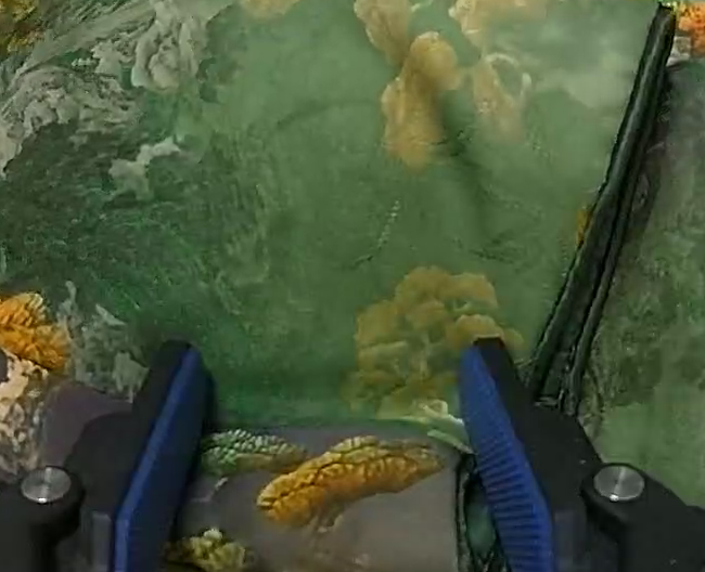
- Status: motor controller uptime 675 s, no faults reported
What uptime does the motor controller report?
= 675 s
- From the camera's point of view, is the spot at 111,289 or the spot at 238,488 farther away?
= spot at 111,289
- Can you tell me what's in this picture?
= A black gripper with blue ribbed pads is positioned over a green and grey surface with orange, yellow and white flower-like or leafy patterns and dark edging.
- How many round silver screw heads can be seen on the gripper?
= Two
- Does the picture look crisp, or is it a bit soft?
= It's a bit soft and smeary, with fine details blurred.
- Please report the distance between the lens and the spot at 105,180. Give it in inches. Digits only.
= 4.8
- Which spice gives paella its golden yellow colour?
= Saffron
